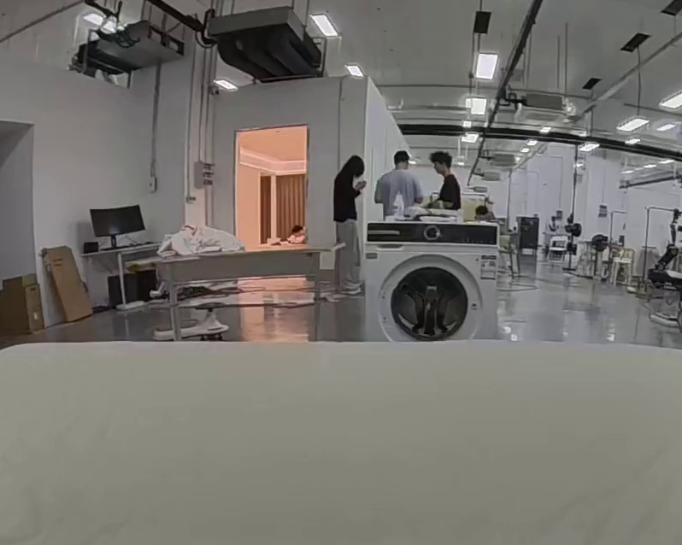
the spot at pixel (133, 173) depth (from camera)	22.5 ft
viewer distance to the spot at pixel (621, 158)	23.0 ft
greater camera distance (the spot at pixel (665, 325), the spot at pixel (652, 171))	the spot at pixel (652, 171)
